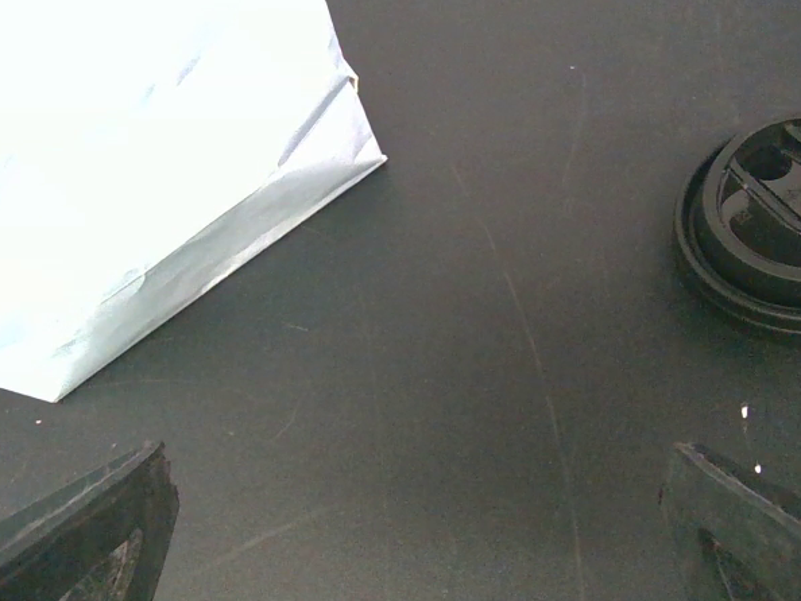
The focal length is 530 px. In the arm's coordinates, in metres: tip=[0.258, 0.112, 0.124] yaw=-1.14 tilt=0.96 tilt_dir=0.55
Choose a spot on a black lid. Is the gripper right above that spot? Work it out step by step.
Black lid: at (757, 213)
Where the gripper would land: (469, 528)
Gap right in the picture ≈ 0.114 m
Gap up in the picture ≈ 0.100 m
Picture right, in the arm's axes = (cos(yaw), sin(yaw)) = (cos(-1.14), sin(-1.14)) = (0.418, -0.909)
Picture up, in the arm's axes = (-sin(yaw), cos(yaw)) = (0.909, 0.418)
Move = gap right × picture right + gap up × picture up = 0.114 × (0.418, -0.909) + 0.100 × (0.909, 0.418) = (0.139, -0.062) m
New position = tip + move = (0.258, 0.112) + (0.139, -0.062) = (0.397, 0.050) m
Distance to move = √(0.139² + (-0.062)²) = 0.152 m
Lined up (within 0.02 m)? 0.152 ≥ 0.02, so no
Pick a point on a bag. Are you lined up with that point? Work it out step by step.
Bag: at (170, 121)
Where the gripper would land: (469, 528)
Gap right in the picture ≈ -0.089 m
Gap up in the picture ≈ 0.125 m
Picture right, in the arm's axes = (cos(yaw), sin(yaw)) = (cos(-1.14), sin(-1.14)) = (0.418, -0.909)
Picture up, in the arm's axes = (-sin(yaw), cos(yaw)) = (0.909, 0.418)
Move = gap right × picture right + gap up × picture up = -0.089 × (0.418, -0.909) + 0.125 × (0.909, 0.418) = (0.076, 0.133) m
New position = tip + move = (0.258, 0.112) + (0.076, 0.133) = (0.334, 0.245) m
Distance to move = √(0.076² + 0.133²) = 0.153 m
Lined up (within 0.02 m)? 0.153 ≥ 0.02, so no
